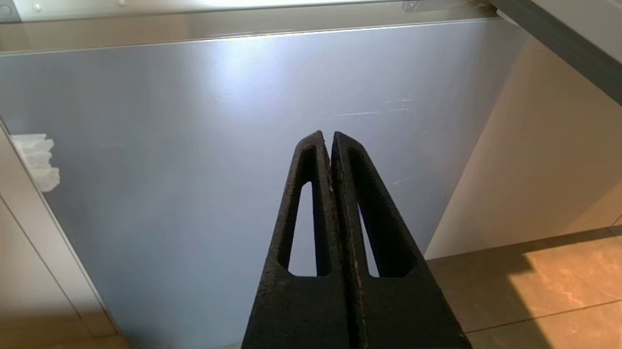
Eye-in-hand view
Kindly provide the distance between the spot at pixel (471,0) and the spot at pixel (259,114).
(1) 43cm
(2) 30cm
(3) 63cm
(2)
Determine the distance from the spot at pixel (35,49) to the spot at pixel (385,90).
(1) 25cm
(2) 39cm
(2)
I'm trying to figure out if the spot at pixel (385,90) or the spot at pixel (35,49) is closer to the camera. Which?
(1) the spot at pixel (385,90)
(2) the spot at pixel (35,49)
(2)
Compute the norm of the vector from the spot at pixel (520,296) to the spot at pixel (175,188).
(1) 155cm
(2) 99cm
(2)
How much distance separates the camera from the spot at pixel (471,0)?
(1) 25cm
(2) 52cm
(2)
